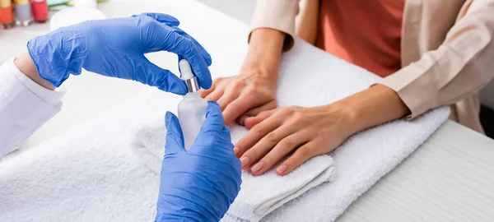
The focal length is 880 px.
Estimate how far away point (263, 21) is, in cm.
122.2
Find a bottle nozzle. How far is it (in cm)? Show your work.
Position in the image: (188, 76)
Edge pixels: (181, 59), (195, 90)
Size in pixels = sqrt((195 - 181)**2 + (90 - 59)**2) = 34 px
Actual size ~ 3.7 cm
Distance from the camera = focal length * actual size / size in pixels = 880 * 3.7 / 34 = 95.8 cm
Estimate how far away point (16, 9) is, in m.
1.338
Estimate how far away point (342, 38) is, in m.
1.387
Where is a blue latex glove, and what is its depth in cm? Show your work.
Position in the image: (119, 51)
Edge pixels: (27, 48), (210, 56)
Size in pixels = sqrt((210 - 27)**2 + (56 - 48)**2) = 183 px
Actual size ~ 20.1 cm
Distance from the camera = focal length * actual size / size in pixels = 880 * 20.1 / 183 = 96.7 cm
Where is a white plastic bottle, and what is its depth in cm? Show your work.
Position in the image: (191, 106)
Edge pixels: (188, 61), (189, 148)
Size in pixels = sqrt((189 - 188)**2 + (148 - 61)**2) = 87 px
Actual size ~ 9.5 cm
Distance from the camera = focal length * actual size / size in pixels = 880 * 9.5 / 87 = 96.1 cm
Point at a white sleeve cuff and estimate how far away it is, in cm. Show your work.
Position in the image: (35, 86)
Edge pixels: (6, 62), (60, 102)
Size in pixels = sqrt((60 - 6)**2 + (102 - 62)**2) = 67 px
Actual size ~ 7.9 cm
Distance from the camera = focal length * actual size / size in pixels = 880 * 7.9 / 67 = 103.8 cm
